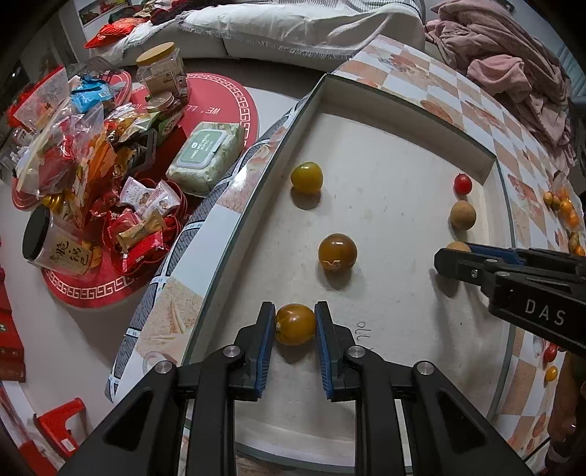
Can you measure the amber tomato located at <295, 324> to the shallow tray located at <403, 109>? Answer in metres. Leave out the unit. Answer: 0.219
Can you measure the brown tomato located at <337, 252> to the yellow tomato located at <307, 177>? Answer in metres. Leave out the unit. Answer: 0.055
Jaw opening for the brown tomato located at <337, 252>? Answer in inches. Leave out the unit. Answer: 0.9
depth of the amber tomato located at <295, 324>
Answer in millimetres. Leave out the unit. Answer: 110
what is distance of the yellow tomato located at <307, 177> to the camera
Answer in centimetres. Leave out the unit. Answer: 14.3
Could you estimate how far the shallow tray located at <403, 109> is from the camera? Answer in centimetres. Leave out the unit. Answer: 17.5
